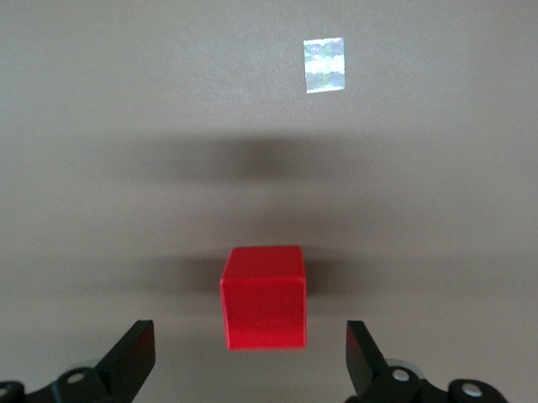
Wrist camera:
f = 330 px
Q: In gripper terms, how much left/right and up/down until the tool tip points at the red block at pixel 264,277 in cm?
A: 0.6 to the right; 1.8 up
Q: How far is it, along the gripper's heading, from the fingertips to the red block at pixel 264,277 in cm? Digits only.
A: 2.6
